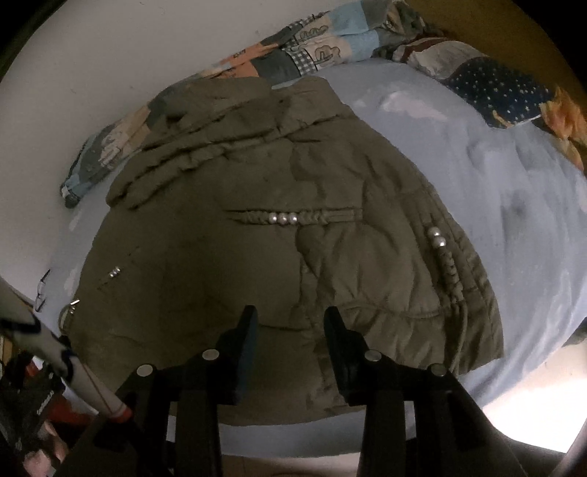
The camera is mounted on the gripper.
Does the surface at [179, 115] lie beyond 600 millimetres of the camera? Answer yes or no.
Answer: No
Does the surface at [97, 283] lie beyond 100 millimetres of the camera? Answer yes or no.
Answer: Yes
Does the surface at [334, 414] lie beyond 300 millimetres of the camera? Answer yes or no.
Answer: No
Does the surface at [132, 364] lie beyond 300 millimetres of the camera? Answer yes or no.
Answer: No
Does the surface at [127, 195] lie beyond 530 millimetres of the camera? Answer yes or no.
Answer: No
